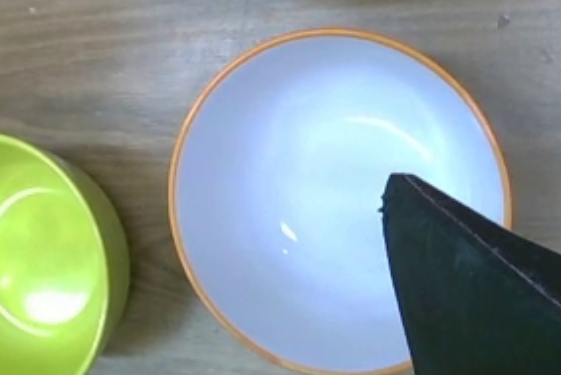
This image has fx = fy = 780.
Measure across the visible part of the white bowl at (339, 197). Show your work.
Real size ≈ 11.0 cm
Edge pixels: (233, 332), (426, 58)
Size in pixels = √((426 − 233)² + (332 − 58)²) = 335 px
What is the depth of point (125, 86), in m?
0.34
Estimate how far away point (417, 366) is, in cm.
12.9
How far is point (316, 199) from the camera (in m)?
0.30
